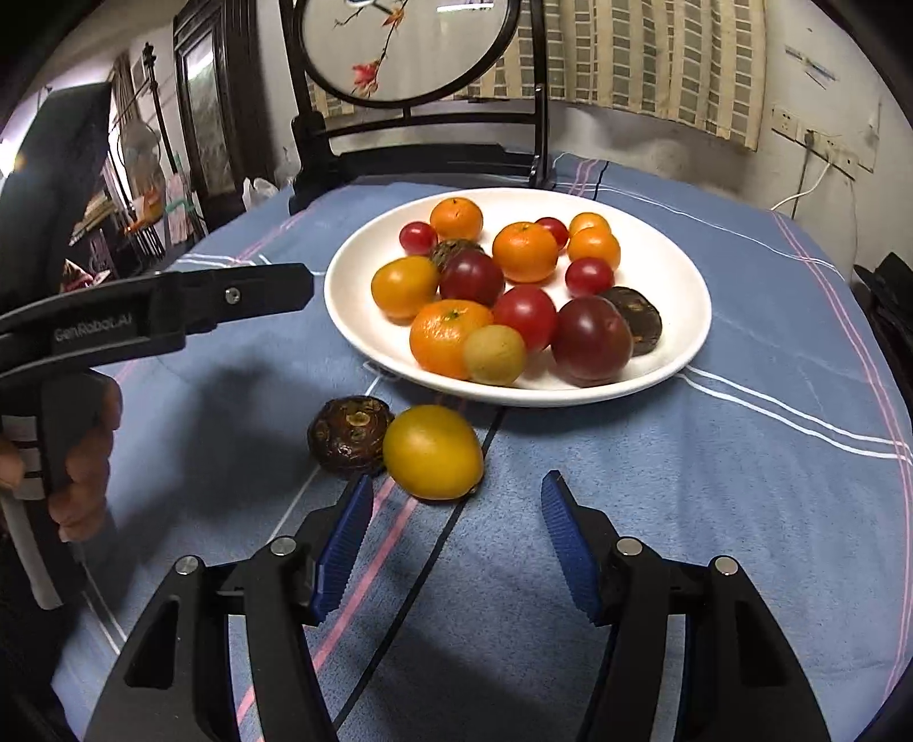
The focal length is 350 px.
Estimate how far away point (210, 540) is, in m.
0.132
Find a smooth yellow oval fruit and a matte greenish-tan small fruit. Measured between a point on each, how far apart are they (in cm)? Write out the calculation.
Smooth yellow oval fruit: pixel (432, 452), depth ≈ 12.6 cm
Matte greenish-tan small fruit: pixel (494, 354), depth ≈ 13.3 cm
Gap across the image ≈ 4.3 cm
Depth gap = 13.3 - 12.6 = 0.7 cm
Straight-line distance = √(gap across the image² + depth gap²) = √(4.3² + 0.7²) = 4.4 cm
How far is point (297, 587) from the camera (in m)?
0.063
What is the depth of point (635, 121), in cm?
68.1
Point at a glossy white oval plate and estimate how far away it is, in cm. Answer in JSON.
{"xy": [679, 257], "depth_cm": 21.0}
